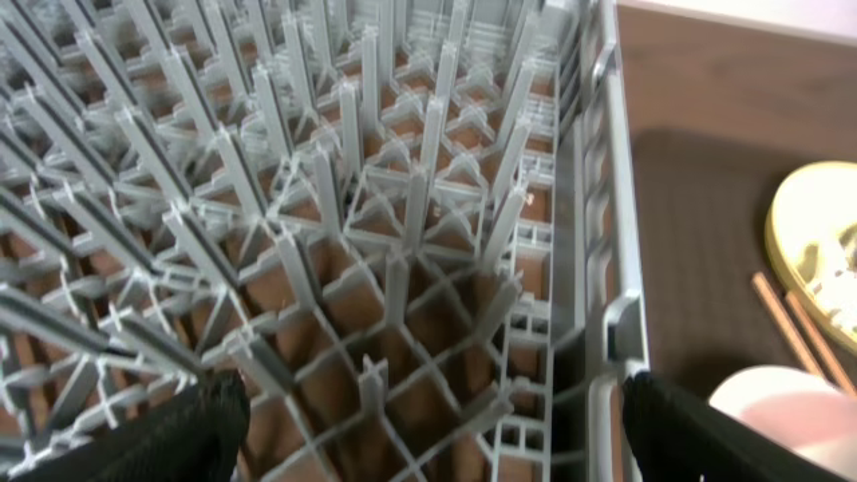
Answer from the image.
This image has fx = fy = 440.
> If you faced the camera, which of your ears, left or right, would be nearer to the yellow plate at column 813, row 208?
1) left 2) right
1) left
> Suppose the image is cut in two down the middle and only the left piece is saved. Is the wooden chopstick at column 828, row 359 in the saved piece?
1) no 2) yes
1) no
